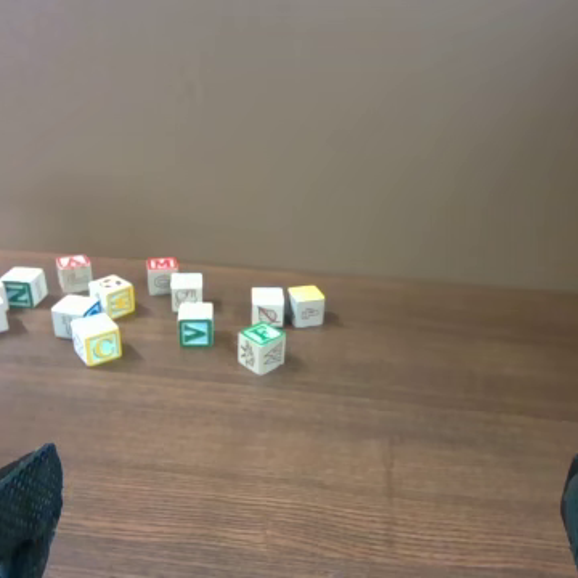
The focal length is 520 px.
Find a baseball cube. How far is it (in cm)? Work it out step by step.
Location: (113, 289)
Edge pixels: (106, 276), (120, 317)
Size in pixels = √((120 − 106)² + (317 − 276)²) = 43 px
True size ≈ 4.3 cm
Depth = focal length × true size / size in pixels = 520 × 4.3 / 43 = 52.0 cm
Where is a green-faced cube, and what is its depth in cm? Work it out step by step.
Location: (195, 312)
Edge pixels: (195, 304), (195, 345)
Size in pixels = 345 − 304 = 41 px
True size ≈ 3.7 cm
Depth = focal length × true size / size in pixels = 520 × 3.7 / 41 = 46.9 cm
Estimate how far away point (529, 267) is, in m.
0.64
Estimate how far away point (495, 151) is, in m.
0.58
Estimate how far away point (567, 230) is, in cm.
61.5
